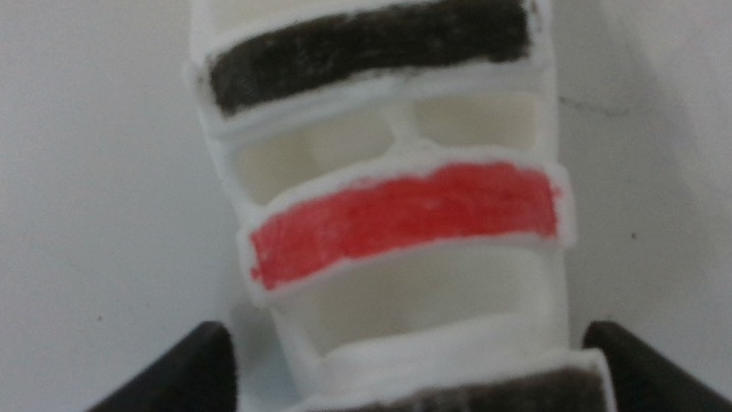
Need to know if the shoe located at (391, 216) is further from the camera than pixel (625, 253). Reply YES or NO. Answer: NO
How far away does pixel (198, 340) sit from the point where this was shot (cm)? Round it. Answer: approximately 11 centimetres
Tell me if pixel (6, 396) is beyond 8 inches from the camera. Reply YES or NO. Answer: NO
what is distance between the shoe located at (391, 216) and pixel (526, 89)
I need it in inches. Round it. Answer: approximately 1 inch
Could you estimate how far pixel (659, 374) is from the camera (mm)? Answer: approximately 94 millimetres
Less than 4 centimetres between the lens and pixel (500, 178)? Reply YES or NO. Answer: NO
